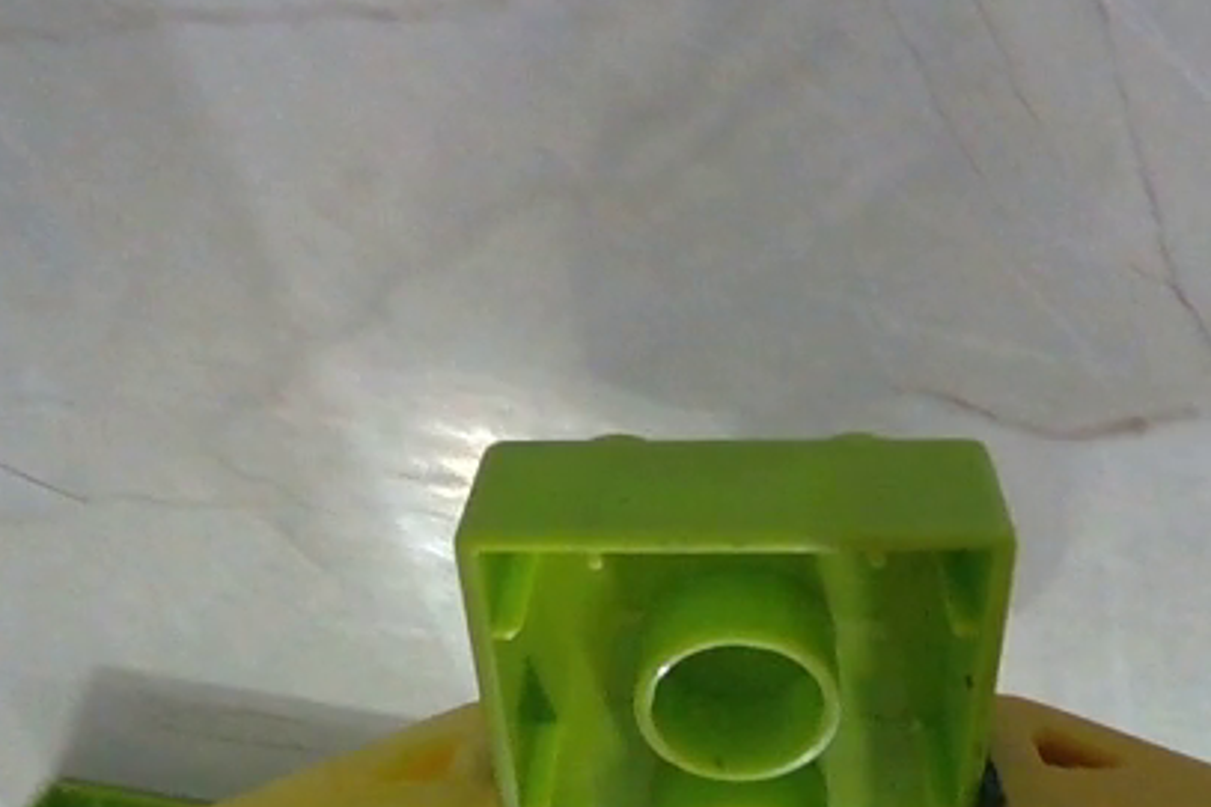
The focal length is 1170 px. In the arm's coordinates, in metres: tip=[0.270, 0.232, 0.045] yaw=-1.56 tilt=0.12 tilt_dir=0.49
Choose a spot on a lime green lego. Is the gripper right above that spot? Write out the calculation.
Lime green lego: pixel (736, 635)
Where the gripper would land: (745, 766)
Error right in the picture ≈ 0.000 m
Error up in the picture ≈ 0.022 m
Picture right, in the arm's axes = (cos(yaw), sin(yaw)) = (cos(-1.56), sin(-1.56)) = (0.011, -1.000)
Picture up, in the arm's axes = (-sin(yaw), cos(yaw)) = (1.000, 0.011)
Move = error right × picture right + error up × picture up = 0.000 × (0.011, -1.000) + 0.022 × (1.000, 0.011) = (0.022, 0.000) m
Target = tip + move = (0.270, 0.232) + (0.022, 0.000) = (0.292, 0.232) m
Distance to move = √(0.022² + 0.000²) = 0.022 m
Lined up (within 0.02 m)? 0.022 ≥ 0.02, so no
